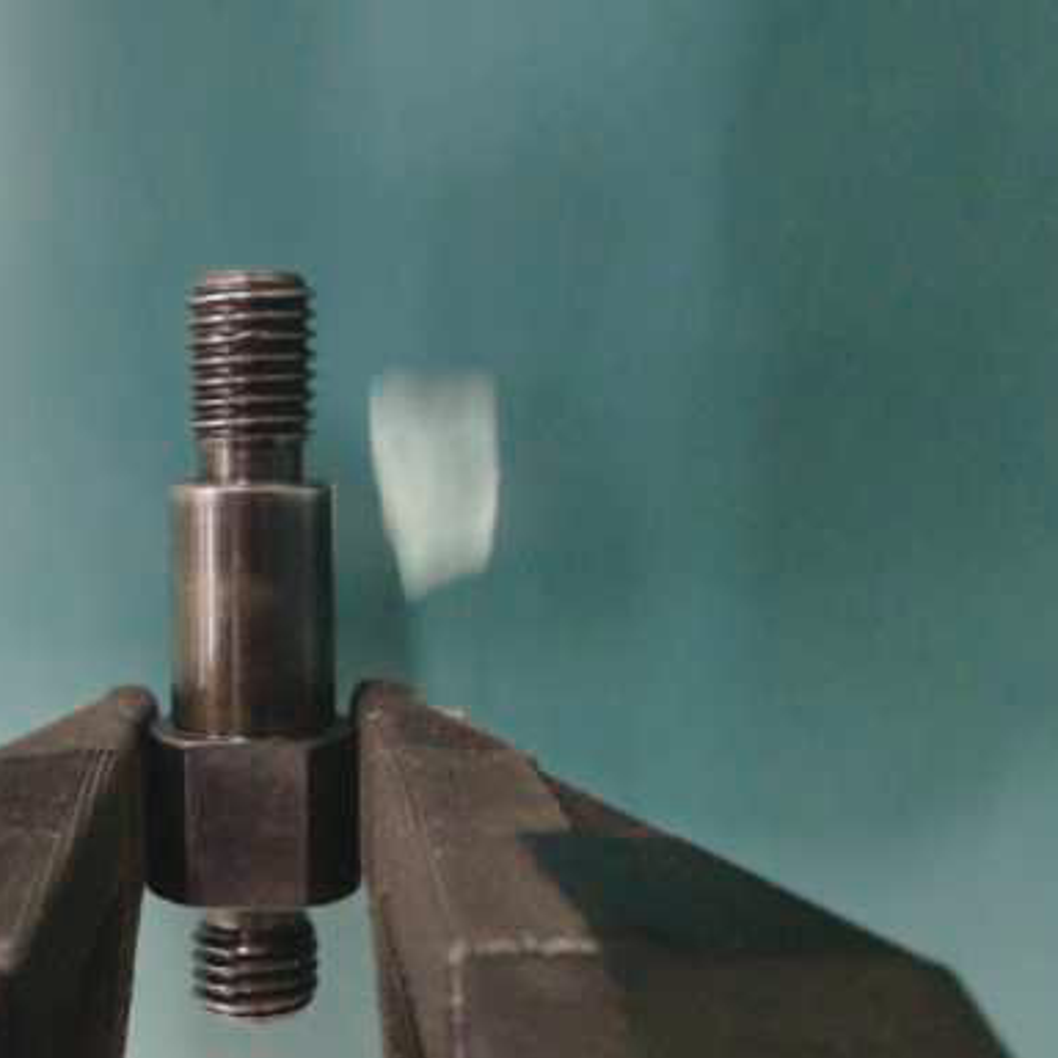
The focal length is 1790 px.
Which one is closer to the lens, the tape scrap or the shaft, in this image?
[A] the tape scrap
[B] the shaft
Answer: [B]
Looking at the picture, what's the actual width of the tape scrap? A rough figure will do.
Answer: 12 millimetres
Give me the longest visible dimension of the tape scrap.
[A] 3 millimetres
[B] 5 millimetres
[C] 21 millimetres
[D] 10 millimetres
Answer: [C]
